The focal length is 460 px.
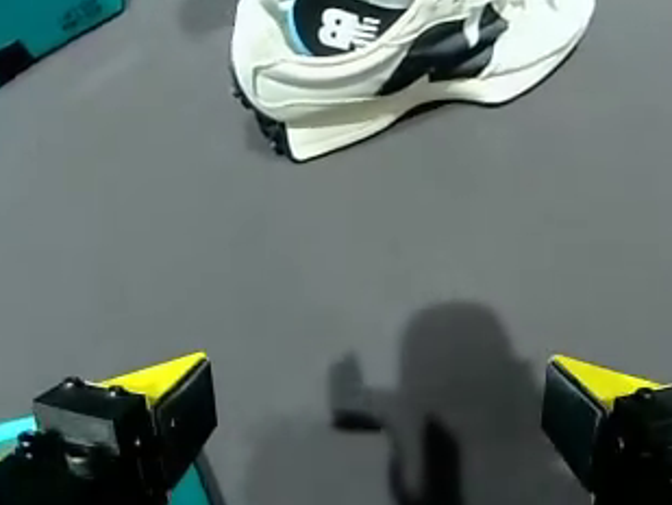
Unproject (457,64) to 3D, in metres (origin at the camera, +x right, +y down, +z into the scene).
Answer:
(0.079, -0.124, 0.279)

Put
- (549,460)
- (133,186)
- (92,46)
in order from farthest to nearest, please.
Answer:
(92,46) > (133,186) > (549,460)

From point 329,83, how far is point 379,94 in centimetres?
4.0

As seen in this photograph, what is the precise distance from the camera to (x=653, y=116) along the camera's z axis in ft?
0.970

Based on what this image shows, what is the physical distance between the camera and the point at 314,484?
0.276 m

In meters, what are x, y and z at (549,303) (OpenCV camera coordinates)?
(0.139, 0.037, 0.280)

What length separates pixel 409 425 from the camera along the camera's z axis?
27.7cm

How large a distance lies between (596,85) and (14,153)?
0.558 metres

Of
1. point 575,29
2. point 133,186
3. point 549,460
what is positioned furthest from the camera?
point 133,186

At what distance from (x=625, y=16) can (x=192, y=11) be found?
41.8cm

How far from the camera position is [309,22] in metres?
0.259

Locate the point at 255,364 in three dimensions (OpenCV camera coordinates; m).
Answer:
(-0.055, 0.076, 0.302)

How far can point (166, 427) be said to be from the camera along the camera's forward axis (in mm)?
92

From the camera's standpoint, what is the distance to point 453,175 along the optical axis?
0.312m

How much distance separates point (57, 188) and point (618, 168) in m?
0.473

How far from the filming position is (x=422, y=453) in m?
0.271

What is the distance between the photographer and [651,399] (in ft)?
0.233

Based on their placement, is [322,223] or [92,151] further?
[92,151]

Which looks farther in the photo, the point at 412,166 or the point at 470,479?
the point at 412,166

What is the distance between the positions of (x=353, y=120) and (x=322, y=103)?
0.039m

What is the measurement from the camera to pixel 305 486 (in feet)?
0.909

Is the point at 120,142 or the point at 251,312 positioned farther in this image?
the point at 120,142

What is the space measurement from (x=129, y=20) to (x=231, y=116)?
0.642 feet
